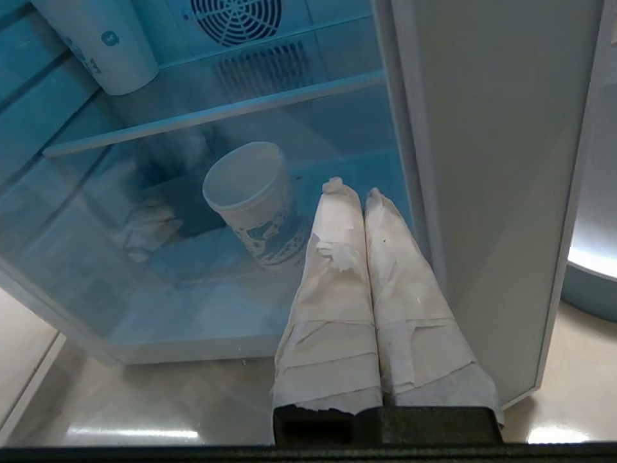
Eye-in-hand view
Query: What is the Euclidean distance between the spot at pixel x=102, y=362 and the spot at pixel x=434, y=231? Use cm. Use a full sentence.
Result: As the crow flies, the spot at pixel x=102, y=362 to the spot at pixel x=434, y=231 is 37.6 centimetres.
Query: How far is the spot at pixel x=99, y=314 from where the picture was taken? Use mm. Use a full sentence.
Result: The spot at pixel x=99, y=314 sits 397 millimetres from the camera.
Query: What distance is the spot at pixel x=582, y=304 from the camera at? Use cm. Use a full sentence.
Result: The distance between the lens and the spot at pixel x=582, y=304 is 31.8 centimetres.
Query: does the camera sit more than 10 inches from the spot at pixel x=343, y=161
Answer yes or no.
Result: yes
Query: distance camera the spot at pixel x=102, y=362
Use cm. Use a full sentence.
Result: The distance between the lens and the spot at pixel x=102, y=362 is 40.9 centimetres.
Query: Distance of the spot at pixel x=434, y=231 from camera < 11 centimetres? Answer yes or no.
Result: no
